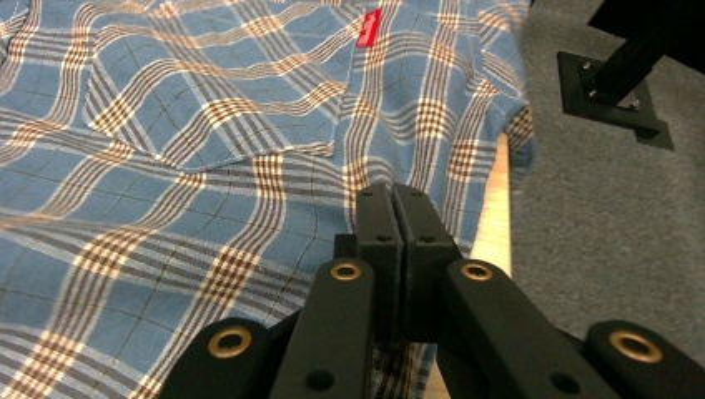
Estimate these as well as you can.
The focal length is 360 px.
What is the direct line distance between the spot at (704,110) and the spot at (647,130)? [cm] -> 29.0 centimetres
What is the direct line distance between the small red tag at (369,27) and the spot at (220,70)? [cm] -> 8.1 centimetres
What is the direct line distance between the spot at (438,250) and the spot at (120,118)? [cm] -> 14.6 centimetres
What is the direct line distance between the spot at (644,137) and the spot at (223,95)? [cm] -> 140.2 centimetres
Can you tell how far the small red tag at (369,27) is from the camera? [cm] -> 19.3 centimetres
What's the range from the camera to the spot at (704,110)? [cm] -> 123.5 centimetres
